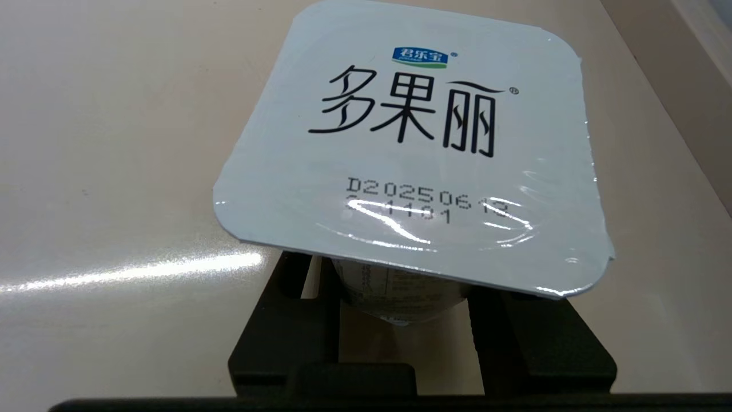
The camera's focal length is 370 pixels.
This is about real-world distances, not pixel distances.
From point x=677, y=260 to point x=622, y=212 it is 1 inch.
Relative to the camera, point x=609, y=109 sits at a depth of 7 inches.
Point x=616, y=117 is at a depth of 7 inches.
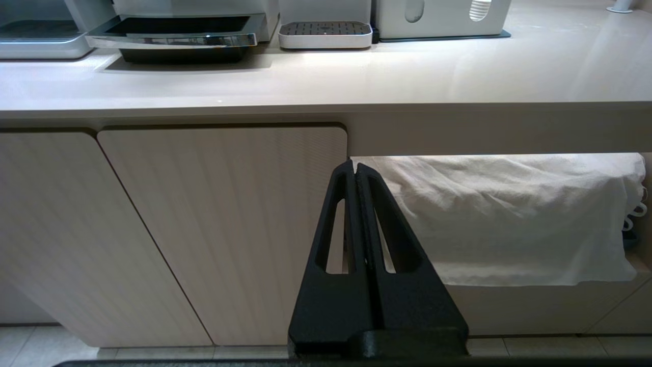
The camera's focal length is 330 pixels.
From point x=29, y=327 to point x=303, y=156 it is 54 inches.
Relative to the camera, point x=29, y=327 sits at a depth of 48 inches.
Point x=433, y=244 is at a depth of 34 inches.
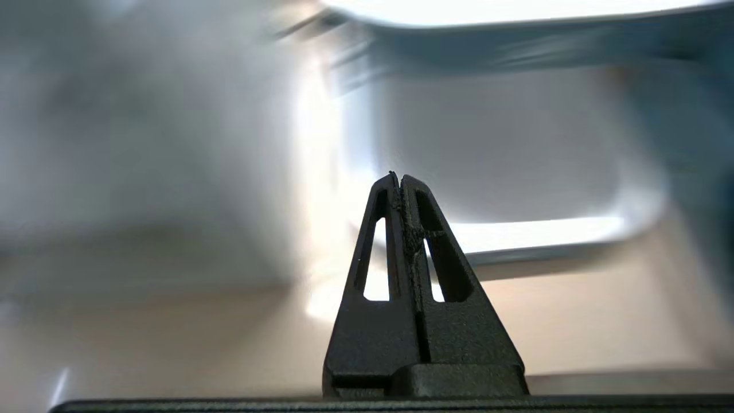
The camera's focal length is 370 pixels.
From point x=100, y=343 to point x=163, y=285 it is 3 inches.
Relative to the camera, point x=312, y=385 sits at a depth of 16 inches.
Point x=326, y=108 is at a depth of 22 inches.
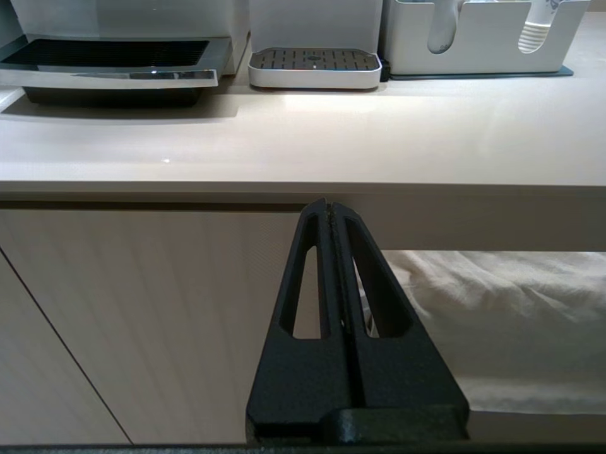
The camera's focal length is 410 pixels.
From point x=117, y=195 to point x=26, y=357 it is 16 inches.
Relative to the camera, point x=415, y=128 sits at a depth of 20 inches.
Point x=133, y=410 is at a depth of 30 inches.
